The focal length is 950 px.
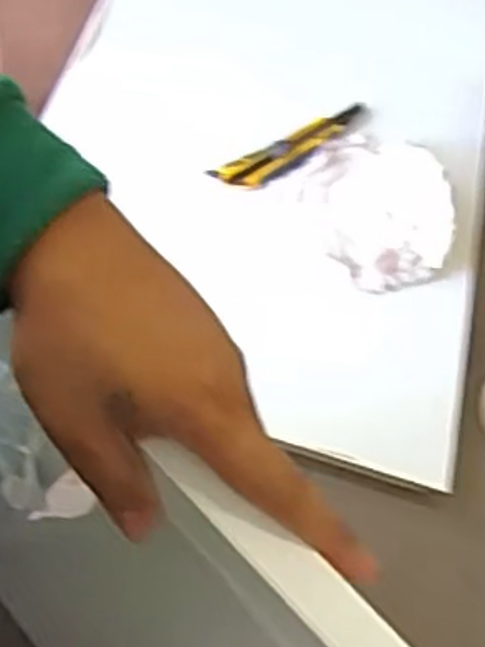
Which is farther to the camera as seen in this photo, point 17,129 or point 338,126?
point 338,126

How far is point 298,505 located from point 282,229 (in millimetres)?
571

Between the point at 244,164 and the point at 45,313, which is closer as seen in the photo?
the point at 45,313

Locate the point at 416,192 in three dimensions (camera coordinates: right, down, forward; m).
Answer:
(0.163, -0.124, 0.904)

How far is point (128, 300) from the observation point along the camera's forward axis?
0.34 m

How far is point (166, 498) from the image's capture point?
370mm

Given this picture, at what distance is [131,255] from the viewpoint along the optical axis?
355mm

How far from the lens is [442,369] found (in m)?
0.86

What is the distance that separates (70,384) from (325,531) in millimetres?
104

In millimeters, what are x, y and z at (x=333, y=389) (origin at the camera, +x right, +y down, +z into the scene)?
(77, 54, 845)

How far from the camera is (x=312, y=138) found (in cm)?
94.7

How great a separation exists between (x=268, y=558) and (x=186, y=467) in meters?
0.04

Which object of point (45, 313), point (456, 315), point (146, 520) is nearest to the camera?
point (45, 313)

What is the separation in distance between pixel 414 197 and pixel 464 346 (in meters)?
0.14

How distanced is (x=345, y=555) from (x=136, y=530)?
8.1 cm

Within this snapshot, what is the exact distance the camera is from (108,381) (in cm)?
33.7

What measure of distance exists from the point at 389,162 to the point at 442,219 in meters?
0.09

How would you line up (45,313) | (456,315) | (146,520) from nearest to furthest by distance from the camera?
(45,313)
(146,520)
(456,315)

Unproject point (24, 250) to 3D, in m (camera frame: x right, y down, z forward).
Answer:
(-0.078, -0.026, 0.333)

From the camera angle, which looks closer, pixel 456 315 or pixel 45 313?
pixel 45 313

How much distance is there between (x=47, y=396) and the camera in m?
0.34

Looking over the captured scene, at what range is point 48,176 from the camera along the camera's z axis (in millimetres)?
340

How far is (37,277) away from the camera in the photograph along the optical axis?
330 mm
